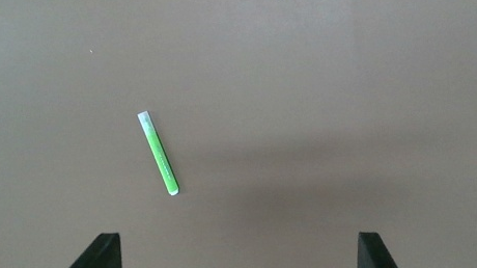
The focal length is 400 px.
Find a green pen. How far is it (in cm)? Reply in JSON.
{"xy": [159, 153], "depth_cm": 59.4}
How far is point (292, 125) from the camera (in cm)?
57.8
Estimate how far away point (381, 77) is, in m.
0.559
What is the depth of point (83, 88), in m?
0.601
